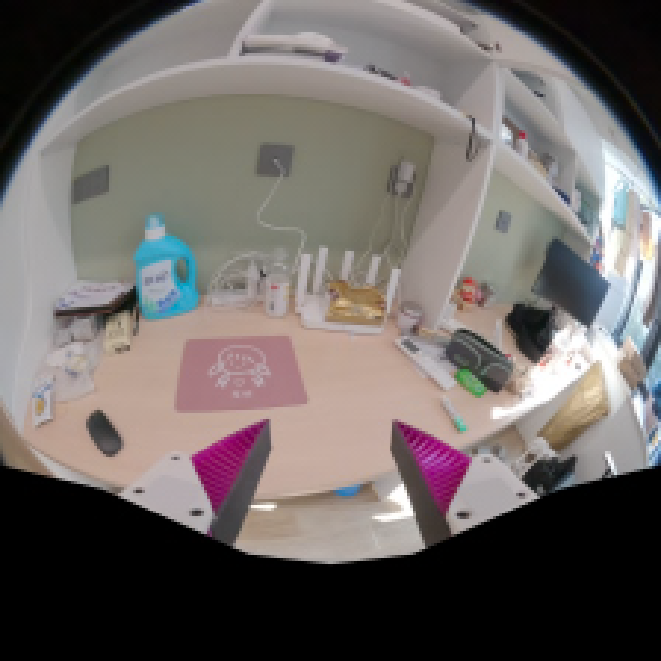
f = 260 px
Operator: What's the straight distance from the wooden desk at 340,399 over to the spot at pixel 470,408, in cm?
Robot: 31.9 cm
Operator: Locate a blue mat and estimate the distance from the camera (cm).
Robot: I'd need a view that shows the blue mat, and this one doesn't.
Operator: is there a pink mouse mat here
Return a boolean.
Robot: true
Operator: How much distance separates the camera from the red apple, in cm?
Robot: The camera can't see the red apple from here.
Operator: Find a blue detergent bottle and give the pixel.
Robot: 169,272
Operator: ok so the spot at pixel 284,482 and the spot at pixel 364,503, which one is further away from the camera in this shot
Robot: the spot at pixel 364,503
